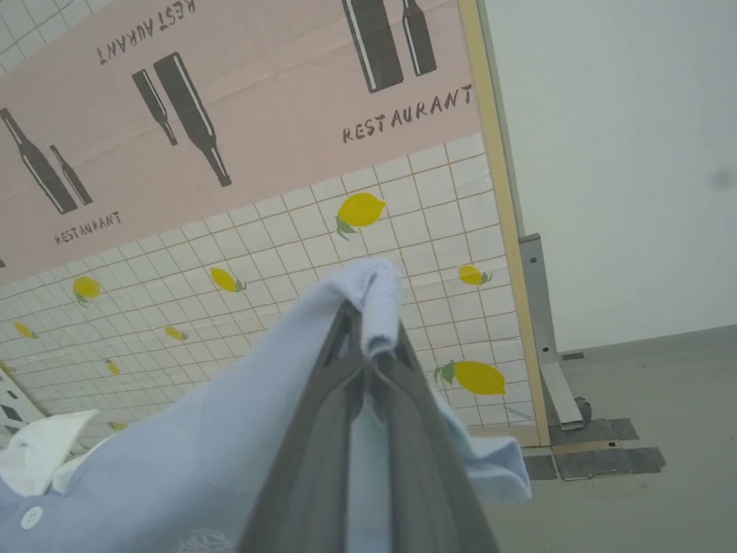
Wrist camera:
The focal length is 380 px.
> So how far away from us is the spot at 172,124 in this picture, in m? Use a full sentence.
The spot at 172,124 lies at roughly 0.543 m from the camera.
> Please determine whether the spot at 513,309 is closer to the camera than the spot at 256,36. (yes/no)
no
> How far does the spot at 513,309 sit from the spot at 645,111, in m? Use a full sentence.
The actual distance between the spot at 645,111 and the spot at 513,309 is close to 0.377 m.
> Distance of the spot at 255,81 from the lens, in m? Use a full sentence.
The picture puts the spot at 255,81 at a depth of 0.499 m.
